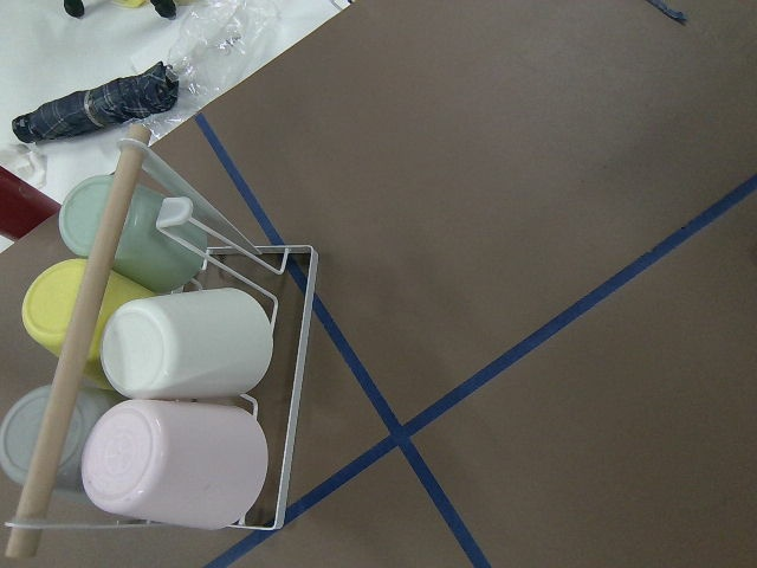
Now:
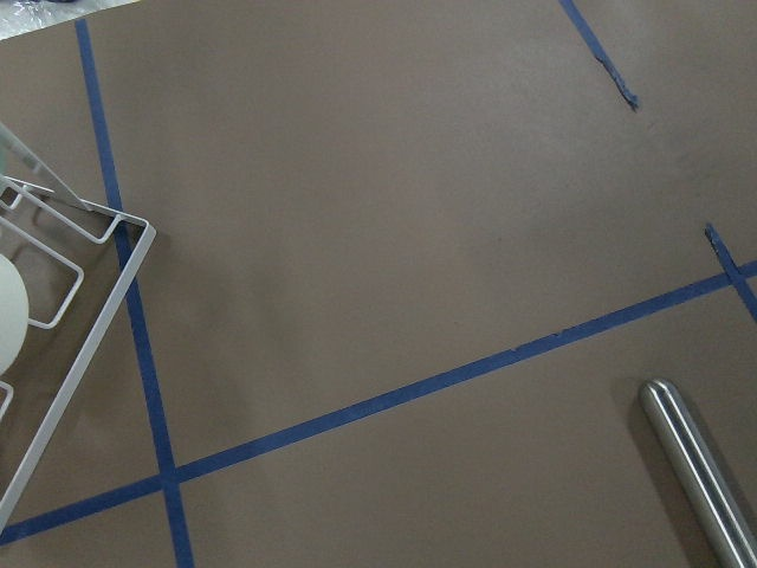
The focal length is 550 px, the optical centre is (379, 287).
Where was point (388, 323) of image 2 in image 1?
[534, 263]
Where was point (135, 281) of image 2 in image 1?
[316, 295]
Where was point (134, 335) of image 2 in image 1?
[331, 336]
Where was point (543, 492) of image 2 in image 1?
[720, 357]
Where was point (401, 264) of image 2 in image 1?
[527, 213]
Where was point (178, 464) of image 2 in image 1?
[402, 422]
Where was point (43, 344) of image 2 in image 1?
hidden
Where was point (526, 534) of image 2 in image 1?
[718, 395]
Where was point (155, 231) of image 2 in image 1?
[317, 253]
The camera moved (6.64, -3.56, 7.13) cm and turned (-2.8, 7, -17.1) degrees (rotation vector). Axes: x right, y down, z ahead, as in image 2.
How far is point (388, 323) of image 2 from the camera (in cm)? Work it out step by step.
Same point in image 1: (534, 263)
Lens distortion: small
With the camera's turn undone = (534, 263) rotated by (2.8, -7, 17.1) degrees = (469, 273)
Parallax in x = 469 - 388 = 81 px
Pixels from centre = 469 - 379 = 90 px
Depth = (focal length · move right - pixels from centre · move ahead) / parallax = (550 · 6.64 - 90 · 7.13) / 81 = (3652 - 641.7) / 81 = 3010.3 / 81 = 37.2 cm
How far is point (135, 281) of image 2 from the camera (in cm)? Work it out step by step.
Same point in image 1: (316, 295)
Lens distortion: small
With the camera's turn undone = (316, 295) rotated by (2.8, -7, 17.1) degrees = (252, 239)
Parallax in x = 252 - 135 = 117 px
Pixels from centre = 252 - 379 = -127 px
Depth = (focal length · move right - pixels from centre · move ahead) / parallax = (550 · 6.64 - (-127) · 7.13) / 117 = (3652 - (-905.51)) / 117 = 4557.51 / 117 = 39.0 cm
